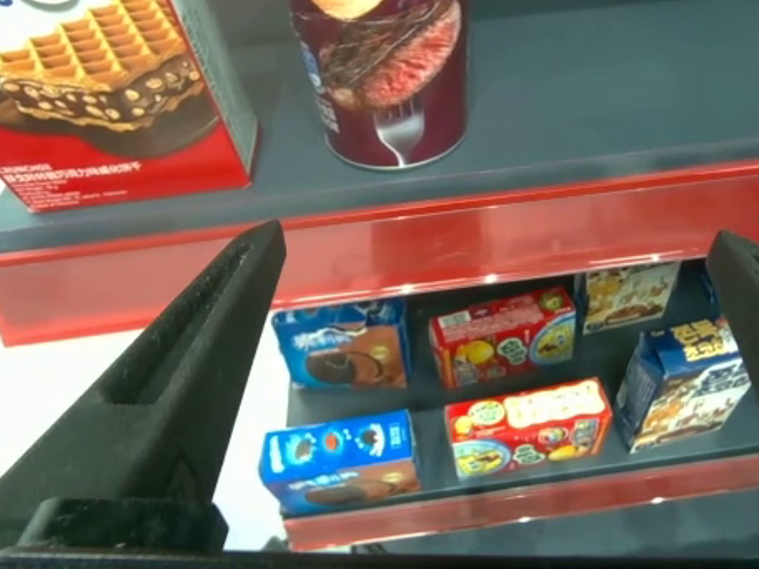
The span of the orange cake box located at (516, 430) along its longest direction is 13.2 cm.
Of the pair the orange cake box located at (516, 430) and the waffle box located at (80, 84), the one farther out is the orange cake box.
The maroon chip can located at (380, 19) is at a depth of 17.0 cm.
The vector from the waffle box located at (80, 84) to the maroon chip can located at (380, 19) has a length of 9.5 cm.
